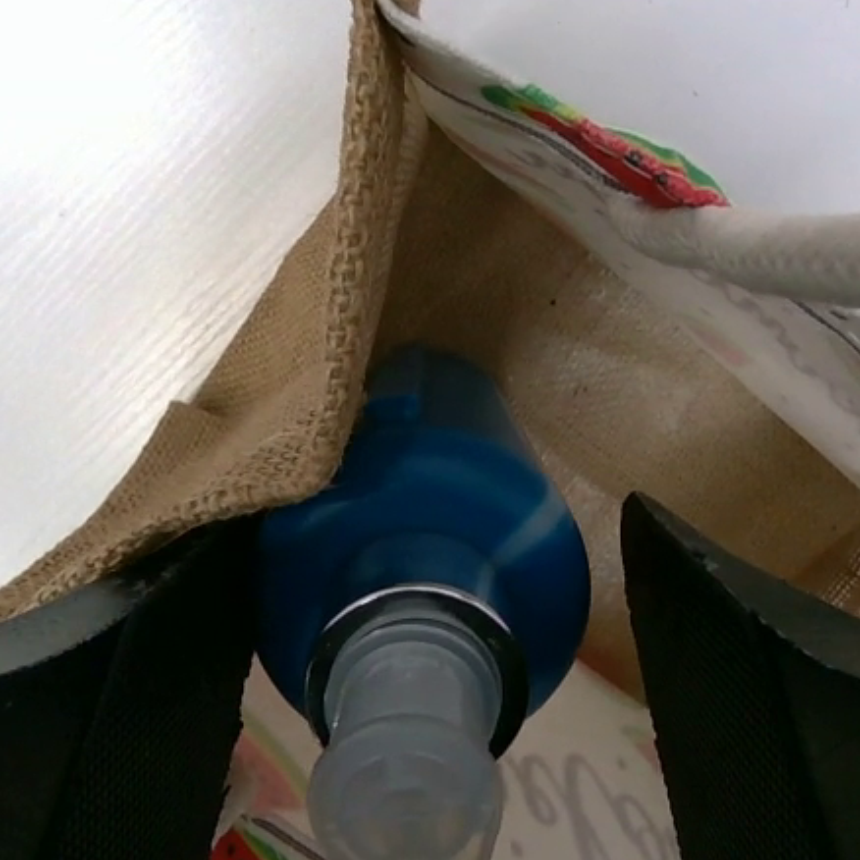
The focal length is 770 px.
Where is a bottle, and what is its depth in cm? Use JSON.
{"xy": [427, 586], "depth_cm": 10.3}
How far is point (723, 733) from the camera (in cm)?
9.5
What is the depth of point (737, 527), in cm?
26.4
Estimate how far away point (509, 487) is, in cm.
11.9
